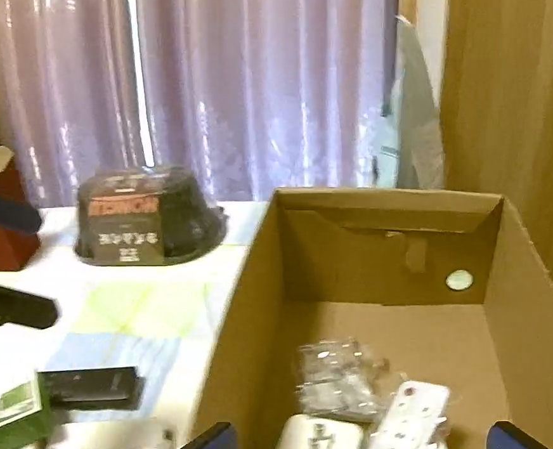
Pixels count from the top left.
the spot at pixel [420, 308] z distance from camera = 45.9 cm
lens-to-spot at pixel [469, 208] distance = 39.9 cm
straight-line distance the spot at pixel [247, 167] to the spot at pixel [10, 234] = 111.5 cm
